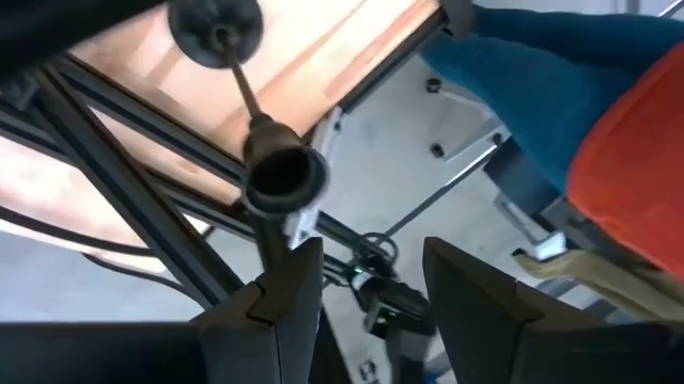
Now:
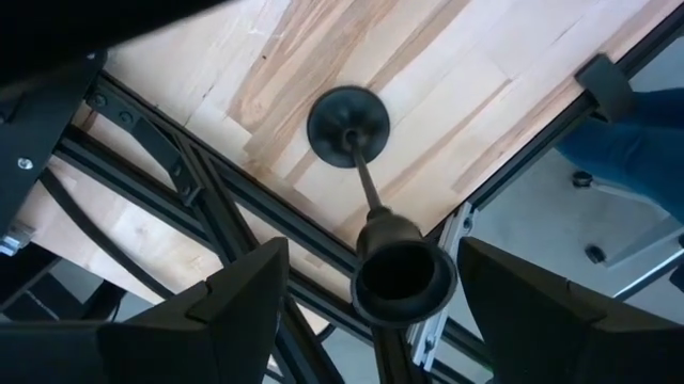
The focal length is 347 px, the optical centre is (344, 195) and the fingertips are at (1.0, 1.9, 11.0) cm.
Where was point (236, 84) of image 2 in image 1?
out of view
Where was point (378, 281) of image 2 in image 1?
[264, 182]
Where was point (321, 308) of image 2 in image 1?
[201, 213]
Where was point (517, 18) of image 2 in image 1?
out of view
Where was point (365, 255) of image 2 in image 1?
[252, 161]
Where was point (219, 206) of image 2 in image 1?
[69, 111]
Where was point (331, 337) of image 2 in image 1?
[214, 237]
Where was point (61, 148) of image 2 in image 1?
out of view
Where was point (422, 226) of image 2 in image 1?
[297, 130]
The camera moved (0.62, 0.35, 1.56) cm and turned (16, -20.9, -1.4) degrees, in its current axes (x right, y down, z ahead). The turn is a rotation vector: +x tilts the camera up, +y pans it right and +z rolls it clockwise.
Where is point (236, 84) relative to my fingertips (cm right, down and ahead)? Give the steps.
In image 1: out of view, so can't triangulate
Depth by eye: about 23.0 cm
Right of the camera = (x - centre x) * depth / focal length = (236 - 344) * 23.0 / 347 = -7.2 cm
Down from the camera = (y - centre y) * depth / focal length = (84 - 195) * 23.0 / 347 = -7.4 cm
Offset = (right, down, depth) - fingertips = (-7.2, -7.4, 23.0) - (1.0, 1.9, 11.0) = (-8.2, -9.3, 12.0) cm
Would the fingertips close on that exact spot? no
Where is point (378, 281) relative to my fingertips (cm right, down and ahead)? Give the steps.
In image 1: (264, 182)
Lens distortion: small, but the parallax is too slight for a reliable depth
Depth by eye: about 10.2 cm
Right of the camera = (x - centre x) * depth / focal length = (378 - 344) * 10.2 / 347 = 1.0 cm
Down from the camera = (y - centre y) * depth / focal length = (281 - 195) * 10.2 / 347 = 2.5 cm
Offset = (right, down, depth) - fingertips = (1.0, 2.5, 10.2) - (1.0, 1.9, 11.0) = (0.0, 0.6, -0.8) cm
Would the fingertips close on that exact spot? yes
